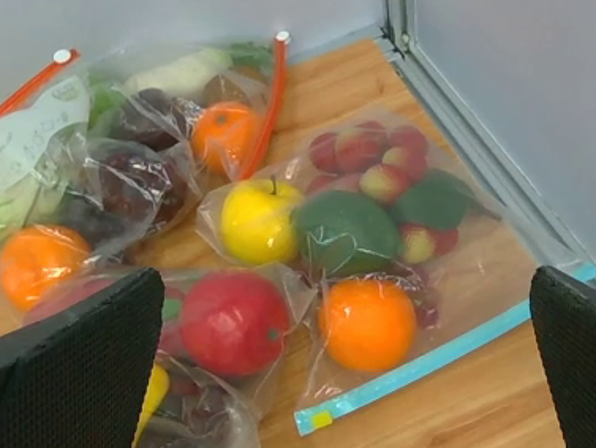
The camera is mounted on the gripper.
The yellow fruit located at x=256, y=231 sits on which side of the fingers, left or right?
left
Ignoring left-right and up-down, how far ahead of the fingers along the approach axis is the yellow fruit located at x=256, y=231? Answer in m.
0.220m
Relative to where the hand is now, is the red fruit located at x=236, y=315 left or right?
left
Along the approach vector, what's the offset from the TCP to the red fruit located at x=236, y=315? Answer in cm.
13.9cm
